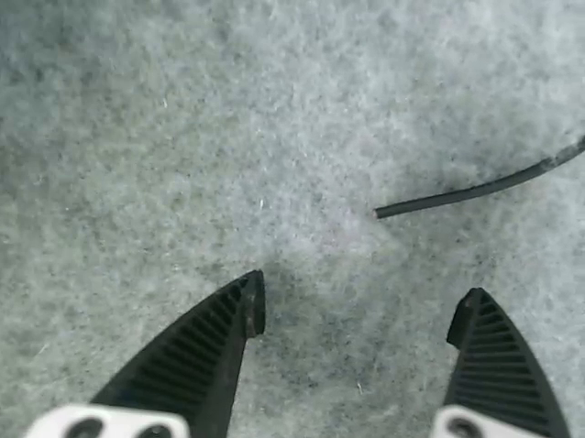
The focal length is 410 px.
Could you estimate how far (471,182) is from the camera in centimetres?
13.5

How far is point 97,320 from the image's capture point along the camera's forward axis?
12.4 cm

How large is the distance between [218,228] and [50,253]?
0.154 ft

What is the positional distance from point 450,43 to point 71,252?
0.13 metres

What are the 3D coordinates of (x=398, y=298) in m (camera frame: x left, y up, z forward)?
(-0.036, -0.027, 0.139)

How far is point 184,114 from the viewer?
0.12 meters

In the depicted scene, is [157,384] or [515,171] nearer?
[157,384]

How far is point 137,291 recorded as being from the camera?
0.12 m

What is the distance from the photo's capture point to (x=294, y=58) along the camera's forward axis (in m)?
0.12

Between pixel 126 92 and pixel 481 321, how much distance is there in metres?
0.11

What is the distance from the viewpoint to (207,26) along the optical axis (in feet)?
0.38

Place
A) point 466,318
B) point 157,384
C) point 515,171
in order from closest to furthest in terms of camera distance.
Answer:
point 157,384 → point 466,318 → point 515,171

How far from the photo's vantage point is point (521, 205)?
0.457 feet

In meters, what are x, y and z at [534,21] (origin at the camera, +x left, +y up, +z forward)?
(-0.076, 0.062, 0.129)

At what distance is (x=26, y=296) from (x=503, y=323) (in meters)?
0.13

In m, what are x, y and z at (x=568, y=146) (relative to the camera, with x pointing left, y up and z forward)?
(-0.093, 0.025, 0.138)

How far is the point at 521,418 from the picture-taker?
0.08m

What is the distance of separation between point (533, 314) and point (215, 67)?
5.37 inches

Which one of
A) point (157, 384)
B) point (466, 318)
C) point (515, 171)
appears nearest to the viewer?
point (157, 384)

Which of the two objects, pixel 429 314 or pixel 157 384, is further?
pixel 429 314

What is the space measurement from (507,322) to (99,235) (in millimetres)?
112

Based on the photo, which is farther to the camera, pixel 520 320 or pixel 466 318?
pixel 520 320

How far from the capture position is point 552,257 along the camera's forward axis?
0.475ft
